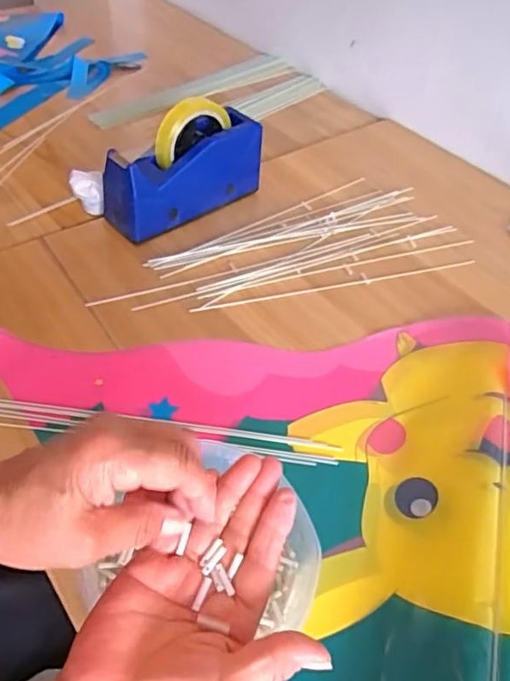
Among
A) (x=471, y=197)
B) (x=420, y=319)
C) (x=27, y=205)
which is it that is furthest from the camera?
(x=471, y=197)

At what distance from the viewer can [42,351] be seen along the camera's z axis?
1.733 ft

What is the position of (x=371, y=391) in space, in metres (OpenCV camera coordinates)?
(0.113, 0.049, 0.542)

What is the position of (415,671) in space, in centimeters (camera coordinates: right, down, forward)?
(10.2, 21.0, 35.5)

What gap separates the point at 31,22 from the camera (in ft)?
3.636

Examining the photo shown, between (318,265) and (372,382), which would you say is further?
(318,265)

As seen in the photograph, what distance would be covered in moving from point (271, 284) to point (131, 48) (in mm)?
695

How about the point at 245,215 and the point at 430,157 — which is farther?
the point at 430,157

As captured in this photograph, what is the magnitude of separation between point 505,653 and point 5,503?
1.019 ft

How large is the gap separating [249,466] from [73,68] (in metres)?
0.945

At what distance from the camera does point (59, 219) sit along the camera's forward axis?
681 millimetres

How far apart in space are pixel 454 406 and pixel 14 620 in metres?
0.401

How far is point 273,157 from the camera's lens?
0.827 meters

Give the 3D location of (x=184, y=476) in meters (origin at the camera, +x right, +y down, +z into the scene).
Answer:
(-0.034, 0.066, 0.267)

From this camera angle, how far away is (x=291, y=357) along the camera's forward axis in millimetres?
555

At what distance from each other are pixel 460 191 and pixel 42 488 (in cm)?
72.8

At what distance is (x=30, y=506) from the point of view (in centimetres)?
24.1

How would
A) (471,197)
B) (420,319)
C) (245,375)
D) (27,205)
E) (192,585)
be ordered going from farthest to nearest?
(471,197)
(27,205)
(420,319)
(245,375)
(192,585)

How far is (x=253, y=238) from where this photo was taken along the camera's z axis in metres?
0.676

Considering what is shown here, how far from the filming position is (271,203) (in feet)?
2.425

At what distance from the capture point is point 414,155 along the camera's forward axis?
852 millimetres

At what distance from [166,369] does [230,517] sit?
9.35 inches

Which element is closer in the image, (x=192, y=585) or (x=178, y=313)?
(x=192, y=585)
